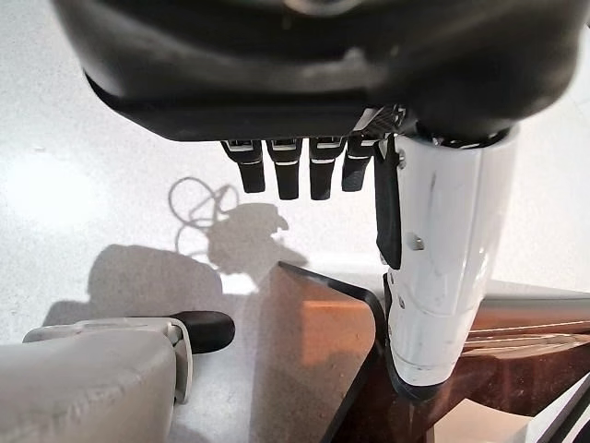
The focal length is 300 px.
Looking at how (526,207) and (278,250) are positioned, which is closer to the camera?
(278,250)

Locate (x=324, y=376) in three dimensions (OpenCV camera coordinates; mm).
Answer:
(39, 279, 527)

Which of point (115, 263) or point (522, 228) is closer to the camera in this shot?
point (115, 263)

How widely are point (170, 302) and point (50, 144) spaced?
0.32 metres

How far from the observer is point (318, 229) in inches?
23.22

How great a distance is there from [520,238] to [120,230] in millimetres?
876

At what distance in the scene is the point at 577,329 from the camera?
11.09 inches

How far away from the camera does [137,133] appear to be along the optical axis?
0.53 meters

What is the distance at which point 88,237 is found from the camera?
470 millimetres

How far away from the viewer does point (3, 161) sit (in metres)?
0.46

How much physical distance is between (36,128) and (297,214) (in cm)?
45.4

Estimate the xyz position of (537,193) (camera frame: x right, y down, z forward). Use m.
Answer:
(0.628, -0.065, 0.796)

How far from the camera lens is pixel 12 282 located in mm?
430

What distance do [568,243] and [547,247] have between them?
3.37 inches

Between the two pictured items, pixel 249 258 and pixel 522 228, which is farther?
pixel 522 228

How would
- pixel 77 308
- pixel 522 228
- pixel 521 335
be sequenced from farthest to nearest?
pixel 522 228 → pixel 77 308 → pixel 521 335

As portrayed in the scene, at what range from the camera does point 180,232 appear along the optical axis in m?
0.51

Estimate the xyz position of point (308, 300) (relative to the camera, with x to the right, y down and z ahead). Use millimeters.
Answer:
(10, 153, 550)

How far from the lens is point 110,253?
0.47 metres

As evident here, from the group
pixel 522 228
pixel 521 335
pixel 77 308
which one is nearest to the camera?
pixel 521 335

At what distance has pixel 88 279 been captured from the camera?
18.05 inches

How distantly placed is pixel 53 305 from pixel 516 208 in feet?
3.21

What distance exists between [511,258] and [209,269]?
0.69 m
